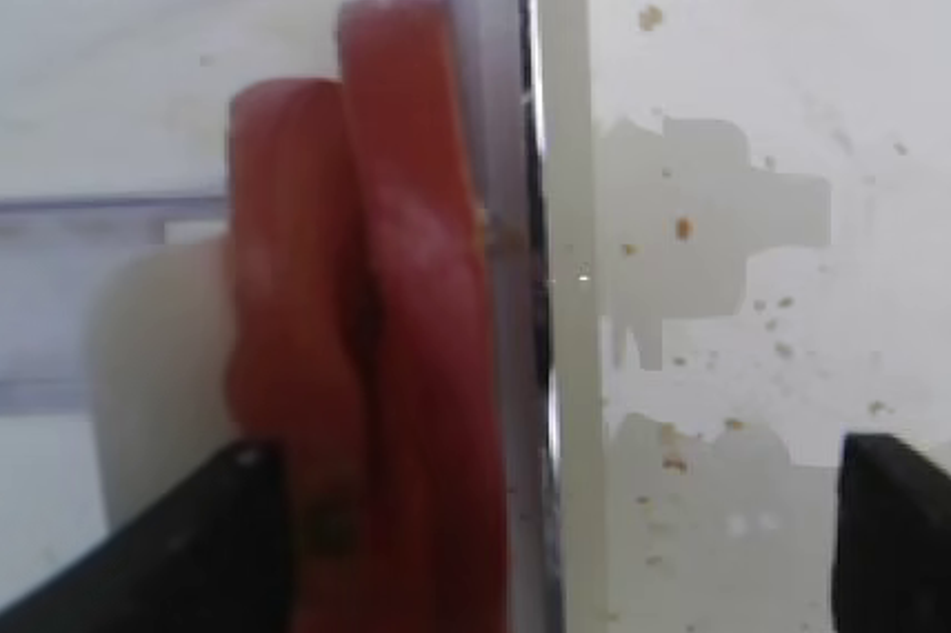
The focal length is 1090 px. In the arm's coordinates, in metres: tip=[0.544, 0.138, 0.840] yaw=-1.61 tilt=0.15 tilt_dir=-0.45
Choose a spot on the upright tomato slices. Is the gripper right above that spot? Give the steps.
Upright tomato slices: at (381, 385)
Where the gripper would land: (539, 354)
Error right in the picture ~ -0.020 m
Error up in the picture ~ 0.015 m, after correcting for the viewing angle (in raw pixels, the point is below the landing spot)
Picture right, in the arm's axes = (cos(yaw), sin(yaw)) = (cos(-1.61), sin(-1.61)) = (-0.039, -0.999)
Picture up, in the arm's axes = (-sin(yaw), cos(yaw)) = (0.999, -0.039)
Move = error right * picture right + error up * picture up = -0.020 * (-0.039, -0.999) + 0.015 * (0.999, -0.039) = (0.016, 0.019) m
New position = tip + move = (0.544, 0.138) + (0.016, 0.019) = (0.560, 0.157) m
Distance to move = sqrt(0.016**2 + 0.019**2) = 0.025 m
Lined up (within 0.02 m)? 0.025 >= 0.02, so no
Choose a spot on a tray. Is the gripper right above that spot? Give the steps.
Tray: at (845, 227)
Where the gripper would land: (539, 354)
Error right in the picture ~ 0.049 m
Error up in the picture ~ 0.021 m
Picture right, in the arm's axes = (cos(yaw), sin(yaw)) = (cos(-1.61), sin(-1.61)) = (-0.039, -0.999)
Picture up, in the arm's axes = (-sin(yaw), cos(yaw)) = (0.999, -0.039)
Move = error right * picture right + error up * picture up = 0.049 * (-0.039, -0.999) + 0.021 * (0.999, -0.039) = (0.019, -0.050) m
New position = tip + move = (0.544, 0.138) + (0.019, -0.050) = (0.563, 0.088) m
Distance to move = sqrt(0.019**2 + (-0.050)**2) = 0.053 m
Lined up (within 0.02 m)? 0.053 >= 0.02, so no
